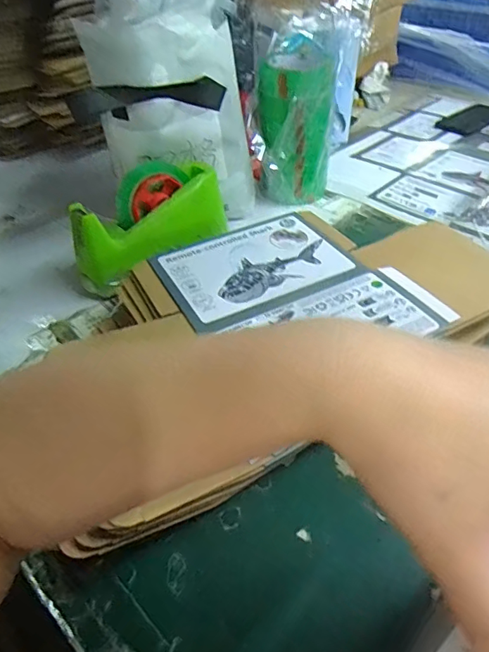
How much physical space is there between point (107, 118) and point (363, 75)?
74.6 centimetres

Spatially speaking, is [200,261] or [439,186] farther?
[439,186]

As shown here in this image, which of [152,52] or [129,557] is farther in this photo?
[152,52]

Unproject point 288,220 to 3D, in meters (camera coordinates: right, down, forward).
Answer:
(0.054, -0.128, 0.595)

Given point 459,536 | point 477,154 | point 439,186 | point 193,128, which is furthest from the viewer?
point 477,154

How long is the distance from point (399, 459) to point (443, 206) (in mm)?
687

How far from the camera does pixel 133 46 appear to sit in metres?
0.510

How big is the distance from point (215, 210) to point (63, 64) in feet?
1.528

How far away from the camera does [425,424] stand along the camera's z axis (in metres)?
0.147

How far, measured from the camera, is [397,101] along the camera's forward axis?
1169mm

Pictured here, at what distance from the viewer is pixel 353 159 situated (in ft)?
2.883

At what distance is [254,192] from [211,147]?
0.122 m

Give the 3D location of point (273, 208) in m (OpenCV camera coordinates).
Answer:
(0.047, -0.187, 0.774)

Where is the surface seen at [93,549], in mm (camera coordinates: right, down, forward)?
(-98, 144, 323)

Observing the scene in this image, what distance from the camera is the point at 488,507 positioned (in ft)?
0.481

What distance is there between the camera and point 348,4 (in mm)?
575

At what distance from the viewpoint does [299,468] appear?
415 mm

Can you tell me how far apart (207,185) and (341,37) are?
24.2 cm

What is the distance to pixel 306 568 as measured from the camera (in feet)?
1.190

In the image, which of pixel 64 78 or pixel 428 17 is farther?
pixel 428 17

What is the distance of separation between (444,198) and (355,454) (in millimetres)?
712

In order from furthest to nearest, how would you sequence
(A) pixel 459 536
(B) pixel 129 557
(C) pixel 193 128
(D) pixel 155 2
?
1. (C) pixel 193 128
2. (D) pixel 155 2
3. (B) pixel 129 557
4. (A) pixel 459 536

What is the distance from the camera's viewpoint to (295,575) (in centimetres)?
36.0
